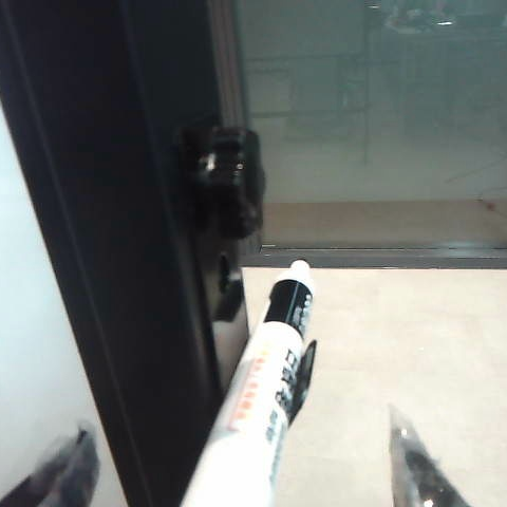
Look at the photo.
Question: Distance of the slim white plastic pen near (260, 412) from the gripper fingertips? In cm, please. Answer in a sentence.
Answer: Right now, the slim white plastic pen near (260, 412) is 0.6 cm from the gripper tips.

